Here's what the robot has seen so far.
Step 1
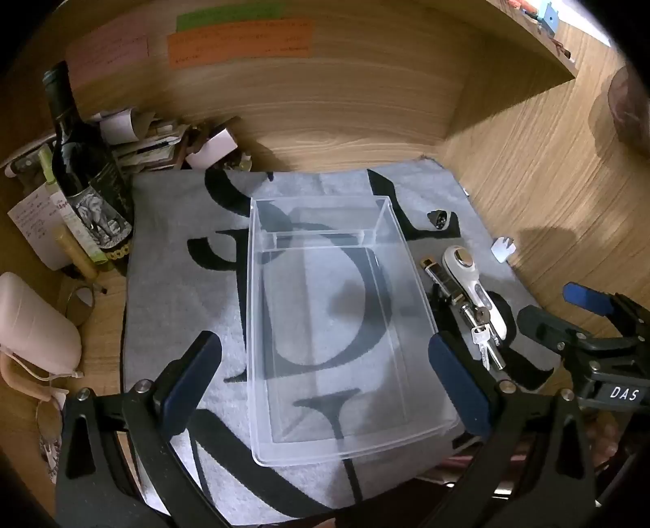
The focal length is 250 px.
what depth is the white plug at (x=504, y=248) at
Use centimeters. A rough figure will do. 35 cm
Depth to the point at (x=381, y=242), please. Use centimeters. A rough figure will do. 31 cm
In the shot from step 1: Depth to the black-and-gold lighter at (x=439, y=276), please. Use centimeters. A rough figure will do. 31 cm
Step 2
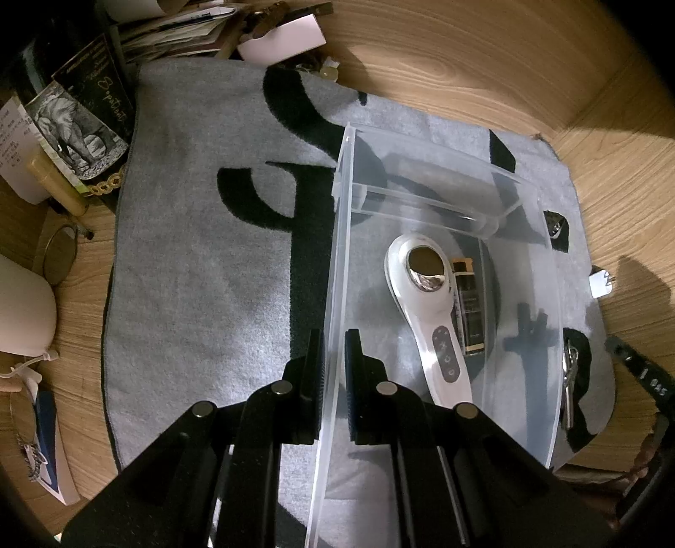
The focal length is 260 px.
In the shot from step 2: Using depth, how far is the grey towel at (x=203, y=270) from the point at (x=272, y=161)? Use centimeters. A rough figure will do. 11 cm
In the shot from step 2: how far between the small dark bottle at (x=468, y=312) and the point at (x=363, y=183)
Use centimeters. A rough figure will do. 13 cm
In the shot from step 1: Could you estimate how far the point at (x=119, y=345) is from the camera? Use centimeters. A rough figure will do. 22 cm
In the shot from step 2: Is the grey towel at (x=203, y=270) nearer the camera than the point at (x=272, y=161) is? Yes
